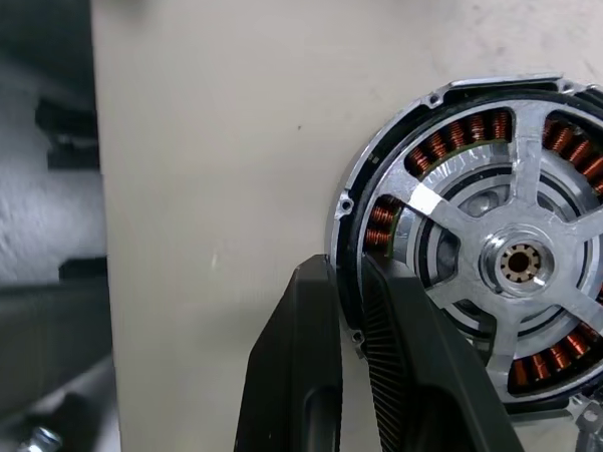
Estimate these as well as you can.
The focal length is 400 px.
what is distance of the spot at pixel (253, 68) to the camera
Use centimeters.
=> 11.5cm
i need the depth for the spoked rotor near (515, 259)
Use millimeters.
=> 103mm
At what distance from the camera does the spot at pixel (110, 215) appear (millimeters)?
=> 111mm
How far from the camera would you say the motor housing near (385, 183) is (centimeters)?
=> 10.7cm
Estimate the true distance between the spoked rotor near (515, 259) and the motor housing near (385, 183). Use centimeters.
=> 3.9cm
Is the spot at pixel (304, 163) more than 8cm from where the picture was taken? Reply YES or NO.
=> YES
